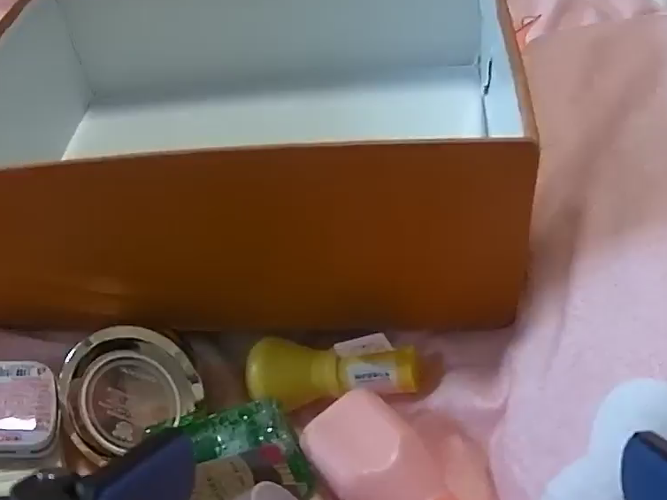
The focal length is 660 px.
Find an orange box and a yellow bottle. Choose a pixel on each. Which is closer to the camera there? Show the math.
Orange box: pixel (180, 188), depth ≈ 24.0 cm
Yellow bottle: pixel (298, 375), depth ≈ 30.5 cm
Depths: 24.0 < 30.5
Answer: orange box
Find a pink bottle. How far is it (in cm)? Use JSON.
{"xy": [363, 447], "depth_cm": 26.9}
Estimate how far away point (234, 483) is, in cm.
27.4
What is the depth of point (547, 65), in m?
0.38
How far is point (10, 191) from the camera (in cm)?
23.9
